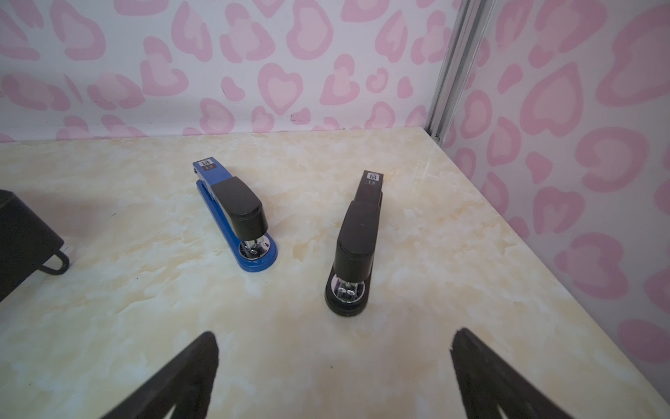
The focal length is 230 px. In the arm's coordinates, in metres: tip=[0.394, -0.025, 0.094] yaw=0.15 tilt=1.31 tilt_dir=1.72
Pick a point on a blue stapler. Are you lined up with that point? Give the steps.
Blue stapler: pixel (233, 204)
Going straight down, the gripper lands at: (328, 400)
Gap right in the image: about -0.079 m
Gap up in the image: about 0.111 m
Image right, in the arm's axes = (cos(yaw), sin(yaw)) = (cos(0.15), sin(0.15)) = (0.989, 0.149)
Image up, in the arm's axes = (-sin(yaw), cos(yaw)) = (-0.149, 0.989)
Move = gap right * image right + gap up * image up = -0.079 * (0.989, 0.149) + 0.111 * (-0.149, 0.989) = (-0.095, 0.098) m
Goal = tip + move = (0.394, -0.025) + (-0.095, 0.098) = (0.299, 0.073) m
Length of the move = sqrt((-0.095)^2 + 0.098^2) = 0.136 m
Lined up (within 0.02 m)? 0.136 >= 0.02, so no
